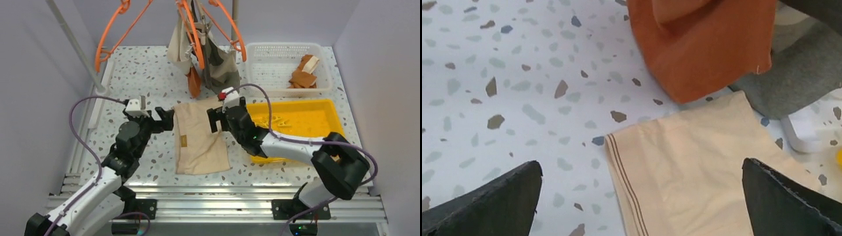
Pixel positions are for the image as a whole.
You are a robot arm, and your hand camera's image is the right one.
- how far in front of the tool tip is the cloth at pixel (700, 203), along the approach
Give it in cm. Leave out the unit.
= 8.7
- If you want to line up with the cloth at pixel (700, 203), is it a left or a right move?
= right
